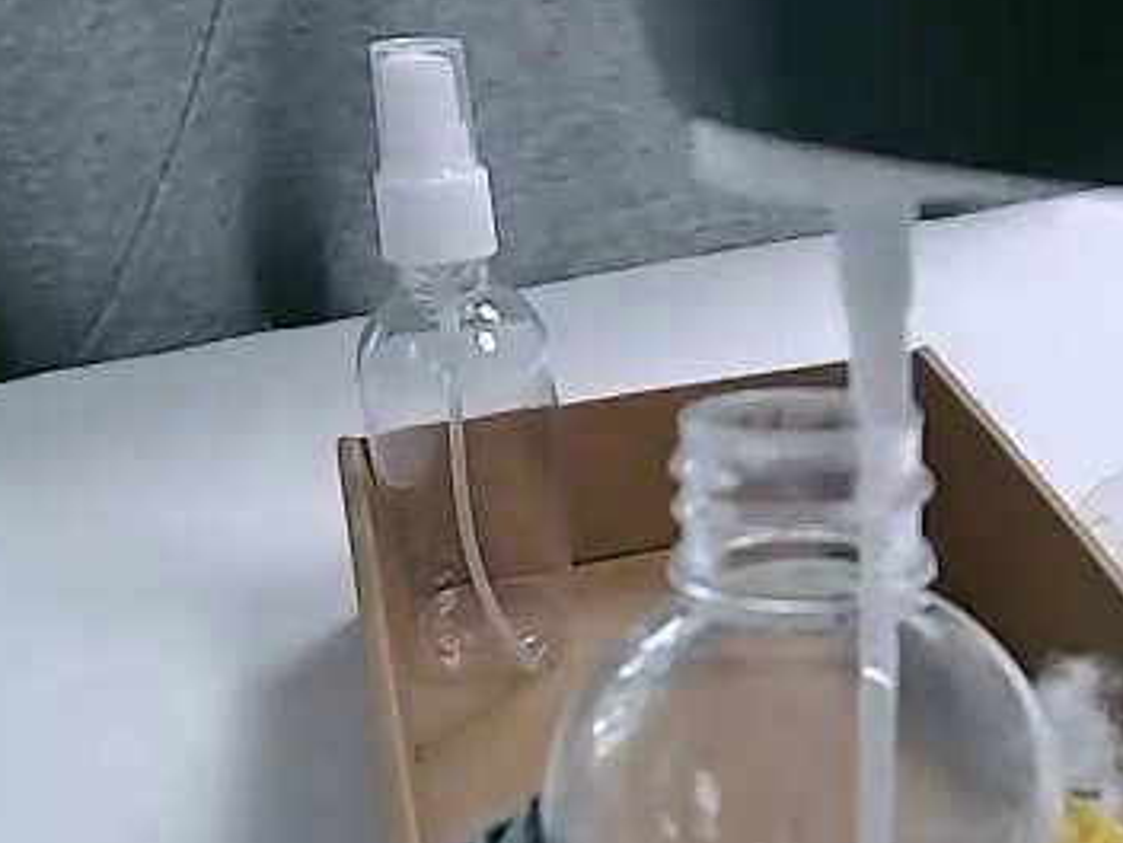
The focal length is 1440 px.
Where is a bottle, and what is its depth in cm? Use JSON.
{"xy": [454, 352], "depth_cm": 32.9}
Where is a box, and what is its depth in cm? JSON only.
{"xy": [1022, 566], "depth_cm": 36.1}
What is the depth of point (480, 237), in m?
0.322
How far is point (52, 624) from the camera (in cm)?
40.7
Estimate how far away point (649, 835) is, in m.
0.109
